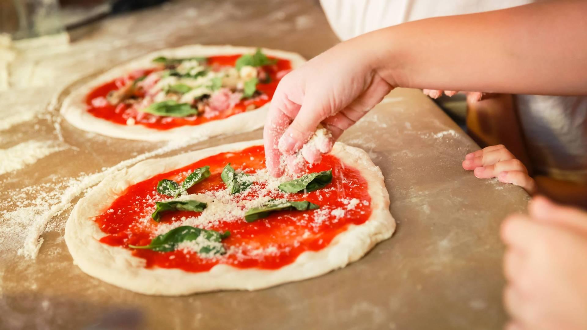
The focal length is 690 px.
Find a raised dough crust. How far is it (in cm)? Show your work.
Location: (220, 273)
Edges: (67, 245), (394, 224)
Apparent span = √((394 − 67)² + (245 − 224)²) = 328 px
True span ≈ 24.7 cm
Depth = focal length × true span / apparent span = 690 × 24.7 / 328 = 52.0 cm
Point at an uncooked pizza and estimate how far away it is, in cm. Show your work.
Location: (227, 220)
Edges: (65, 236), (387, 206)
Apparent span = √((387 − 65)² + (236 − 206)²) = 323 px
True span ≈ 25.6 cm
Depth = focal length × true span / apparent span = 690 × 25.6 / 323 = 54.7 cm
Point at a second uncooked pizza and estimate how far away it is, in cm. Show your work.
Location: (181, 94)
Edges: (63, 113), (304, 60)
Apparent span = √((304 − 63)² + (113 − 60)²) = 247 px
True span ≈ 28.8 cm
Depth = focal length × true span / apparent span = 690 × 28.8 / 247 = 80.5 cm
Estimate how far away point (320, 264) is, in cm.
50.4
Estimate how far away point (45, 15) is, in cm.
110.2
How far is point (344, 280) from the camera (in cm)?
49.8
